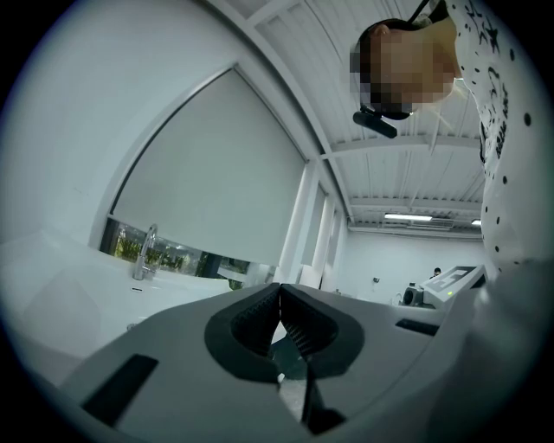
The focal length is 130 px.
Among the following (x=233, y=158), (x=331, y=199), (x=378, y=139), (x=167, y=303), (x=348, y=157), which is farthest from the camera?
(x=331, y=199)

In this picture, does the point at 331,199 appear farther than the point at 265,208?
Yes

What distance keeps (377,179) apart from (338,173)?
916 millimetres

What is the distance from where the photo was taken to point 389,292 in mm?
2798

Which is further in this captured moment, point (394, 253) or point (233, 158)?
point (394, 253)

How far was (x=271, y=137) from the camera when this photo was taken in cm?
126.8

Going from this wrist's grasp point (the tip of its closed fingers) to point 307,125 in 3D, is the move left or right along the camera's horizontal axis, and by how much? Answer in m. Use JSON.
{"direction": "right", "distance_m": 0.389}

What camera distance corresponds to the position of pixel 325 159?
207.0 cm

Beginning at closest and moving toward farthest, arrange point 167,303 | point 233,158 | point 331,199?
point 167,303 < point 233,158 < point 331,199

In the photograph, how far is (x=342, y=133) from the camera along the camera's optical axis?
63.68 inches

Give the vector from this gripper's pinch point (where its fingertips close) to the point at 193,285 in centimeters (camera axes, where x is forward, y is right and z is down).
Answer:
(46.8, -45.4, 29.6)

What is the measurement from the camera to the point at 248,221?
1.119 m

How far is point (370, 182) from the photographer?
2.341 meters

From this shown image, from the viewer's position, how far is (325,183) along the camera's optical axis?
2.337m

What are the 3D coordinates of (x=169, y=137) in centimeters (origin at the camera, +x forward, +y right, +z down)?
(57.6, -65.7, -50.0)

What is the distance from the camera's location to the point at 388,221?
10.864 ft

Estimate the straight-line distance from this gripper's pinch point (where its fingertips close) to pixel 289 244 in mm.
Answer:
1460

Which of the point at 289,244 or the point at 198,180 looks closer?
the point at 198,180

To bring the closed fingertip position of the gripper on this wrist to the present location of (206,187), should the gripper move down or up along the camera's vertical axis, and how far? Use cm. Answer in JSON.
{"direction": "up", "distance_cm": 27.5}

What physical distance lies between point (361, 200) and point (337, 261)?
163.8 centimetres

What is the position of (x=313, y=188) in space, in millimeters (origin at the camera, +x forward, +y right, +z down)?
(1763, 493, -441)

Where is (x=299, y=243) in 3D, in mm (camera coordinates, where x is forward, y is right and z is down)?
(1518, 244, 280)

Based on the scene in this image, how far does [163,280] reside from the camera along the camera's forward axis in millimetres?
461

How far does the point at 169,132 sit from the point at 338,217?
3416mm

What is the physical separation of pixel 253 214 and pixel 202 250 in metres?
0.525

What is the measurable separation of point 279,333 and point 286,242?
3.840 ft

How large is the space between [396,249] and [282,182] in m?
4.056
